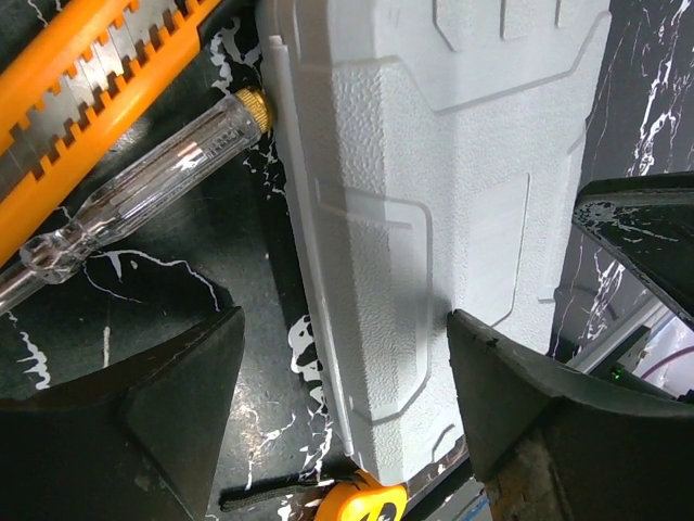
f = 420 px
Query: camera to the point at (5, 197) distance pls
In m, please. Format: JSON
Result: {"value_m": 0.099}
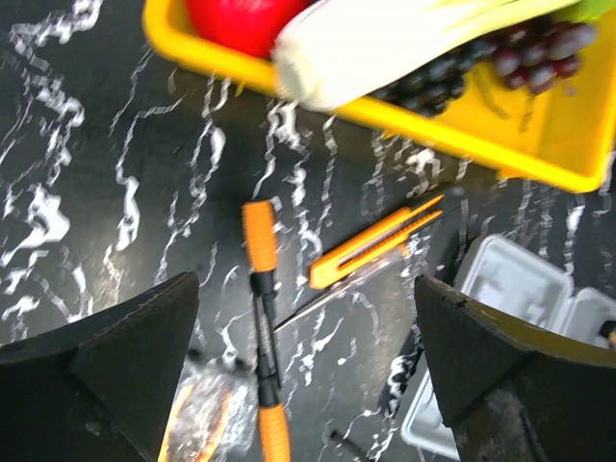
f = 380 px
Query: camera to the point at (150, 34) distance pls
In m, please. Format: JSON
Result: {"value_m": 0.214}
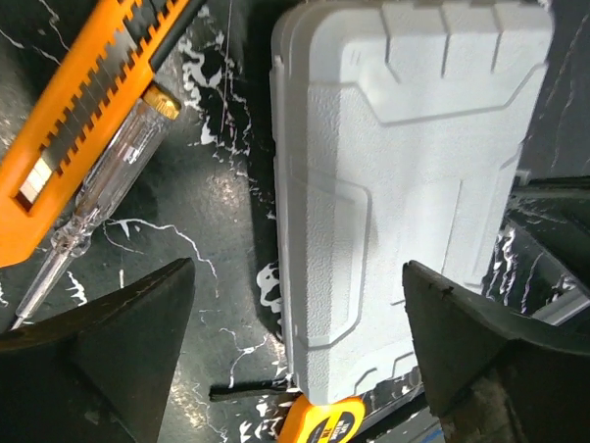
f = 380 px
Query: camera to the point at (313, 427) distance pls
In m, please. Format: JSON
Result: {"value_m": 0.262}
